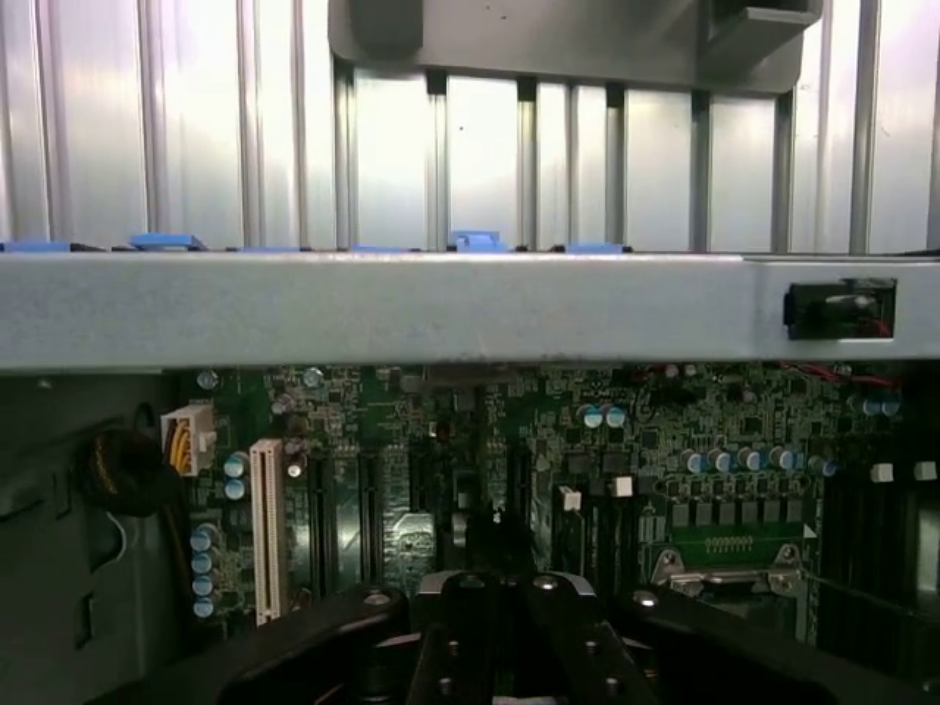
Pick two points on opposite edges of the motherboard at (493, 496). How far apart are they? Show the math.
Physical span: about 27.3 cm
Opposite edges: (190, 492), (821, 501)
Span in pixels = sqrt((821 - 190)^2 + (501 - 492)^2) = 631 px
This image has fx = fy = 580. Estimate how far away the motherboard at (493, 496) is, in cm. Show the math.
Depth = focal length * physical span / span in pixels = 580 * 27.3 / 631 = 25.1 cm
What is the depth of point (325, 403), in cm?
23.5
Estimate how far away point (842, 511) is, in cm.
25.6
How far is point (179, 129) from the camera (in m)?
0.240
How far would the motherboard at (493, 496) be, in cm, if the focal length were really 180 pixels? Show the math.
Depth = focal length * physical span / span in pixels = 180 * 27.3 / 631 = 7.8 cm
